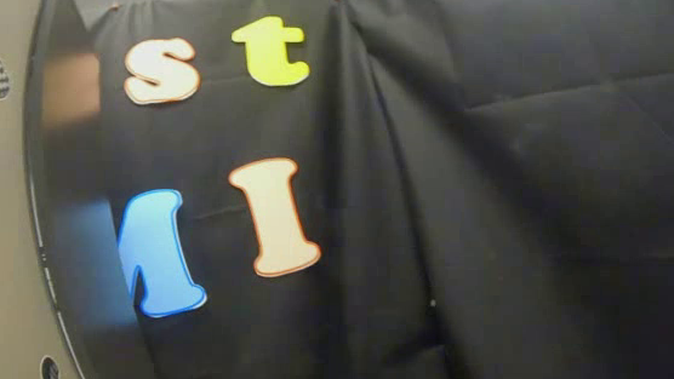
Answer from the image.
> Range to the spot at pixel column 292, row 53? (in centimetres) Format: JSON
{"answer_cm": 108.3}
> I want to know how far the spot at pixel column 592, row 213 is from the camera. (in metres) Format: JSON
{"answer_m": 0.618}
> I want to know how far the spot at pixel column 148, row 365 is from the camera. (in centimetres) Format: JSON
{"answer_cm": 54.5}
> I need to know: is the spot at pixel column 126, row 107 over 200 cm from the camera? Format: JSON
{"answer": false}
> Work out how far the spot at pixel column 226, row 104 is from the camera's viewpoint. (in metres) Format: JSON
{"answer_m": 0.960}
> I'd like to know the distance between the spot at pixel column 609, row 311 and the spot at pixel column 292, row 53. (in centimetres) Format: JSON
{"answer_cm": 108.4}
